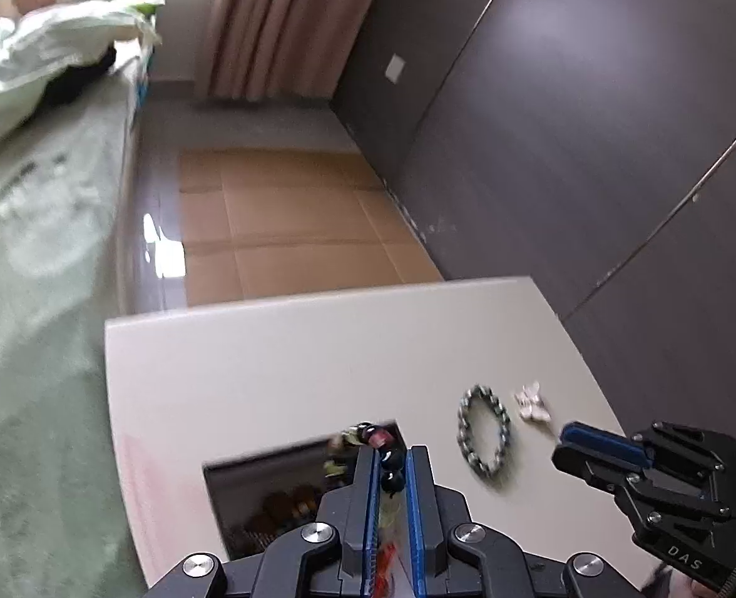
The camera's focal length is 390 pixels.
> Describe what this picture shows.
A black gripper holds a string of beads over a pale tabletop with a few small items on it, in a room with a bed and a dark panelled wall.
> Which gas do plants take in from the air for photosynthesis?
Carbon dioxide
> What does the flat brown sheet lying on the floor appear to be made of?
It appears to be made of cardboard.
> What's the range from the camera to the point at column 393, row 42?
Around 117.6 centimeters.
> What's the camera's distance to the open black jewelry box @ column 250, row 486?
About 17.1 centimeters.
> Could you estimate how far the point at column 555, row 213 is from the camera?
Roughly 74.9 centimeters.
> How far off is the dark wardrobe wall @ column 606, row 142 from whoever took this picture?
Its depth is about 61.7 centimeters.
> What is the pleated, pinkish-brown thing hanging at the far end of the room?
A curtain
